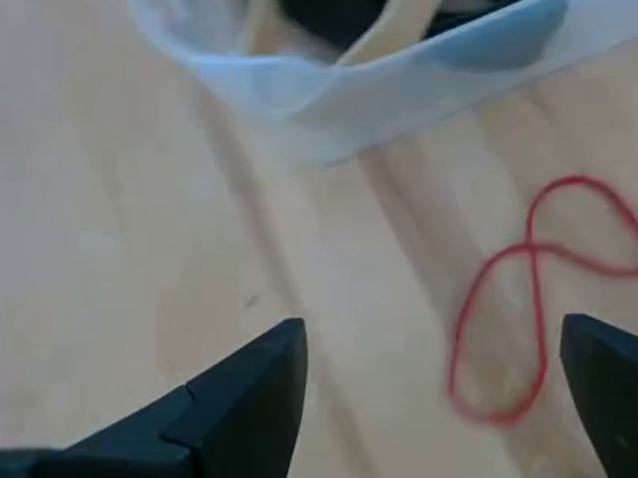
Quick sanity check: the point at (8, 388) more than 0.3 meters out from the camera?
no

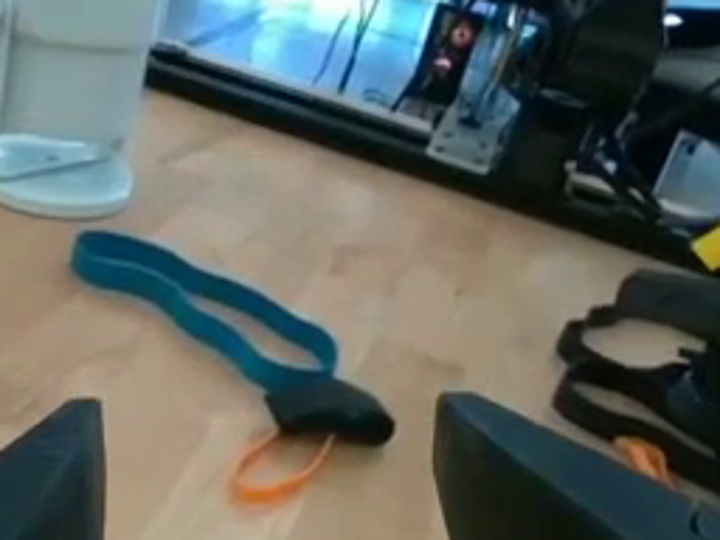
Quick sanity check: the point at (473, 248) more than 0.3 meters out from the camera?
yes

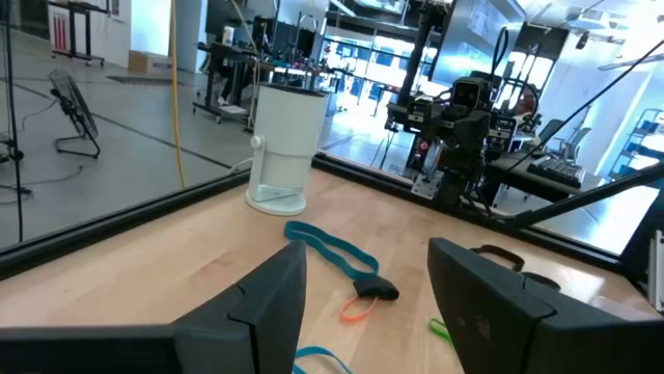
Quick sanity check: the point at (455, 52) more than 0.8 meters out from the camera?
yes

